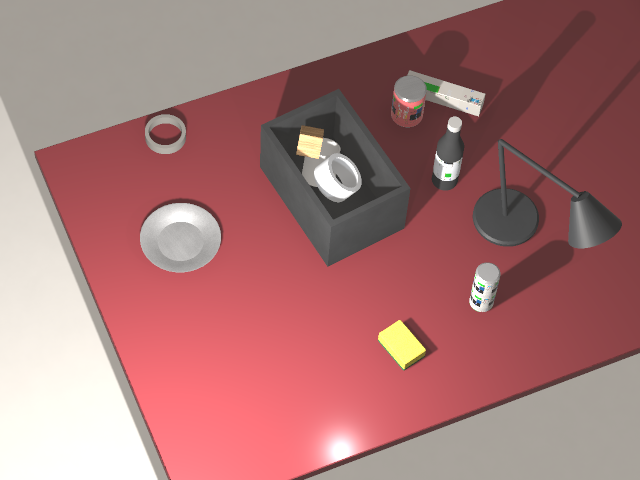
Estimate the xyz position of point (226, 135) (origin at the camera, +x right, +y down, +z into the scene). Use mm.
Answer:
(-214, -240, 4338)

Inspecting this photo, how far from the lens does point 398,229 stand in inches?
166.02

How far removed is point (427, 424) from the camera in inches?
156.98

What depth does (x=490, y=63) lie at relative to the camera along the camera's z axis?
4.472 m

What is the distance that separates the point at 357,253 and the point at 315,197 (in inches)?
7.90

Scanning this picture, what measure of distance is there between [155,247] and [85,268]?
160mm

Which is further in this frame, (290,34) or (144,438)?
(290,34)

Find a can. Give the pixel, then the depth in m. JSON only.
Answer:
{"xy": [484, 287], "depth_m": 4.032}

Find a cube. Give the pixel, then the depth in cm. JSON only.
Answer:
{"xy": [310, 142], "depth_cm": 414.6}

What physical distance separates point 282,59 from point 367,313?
149.9 centimetres

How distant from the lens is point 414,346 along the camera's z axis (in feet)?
13.264

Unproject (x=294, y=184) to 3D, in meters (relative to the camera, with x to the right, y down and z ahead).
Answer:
(-0.056, -0.121, 4.124)

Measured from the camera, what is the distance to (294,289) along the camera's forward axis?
13.582 ft

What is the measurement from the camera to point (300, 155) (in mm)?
4162

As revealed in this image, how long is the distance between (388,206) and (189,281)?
0.466m

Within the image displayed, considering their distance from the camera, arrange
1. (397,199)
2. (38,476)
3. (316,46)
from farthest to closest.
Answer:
(316,46) > (38,476) > (397,199)

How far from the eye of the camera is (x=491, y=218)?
423.2 cm

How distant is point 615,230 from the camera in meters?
3.918

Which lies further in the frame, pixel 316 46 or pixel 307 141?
pixel 316 46
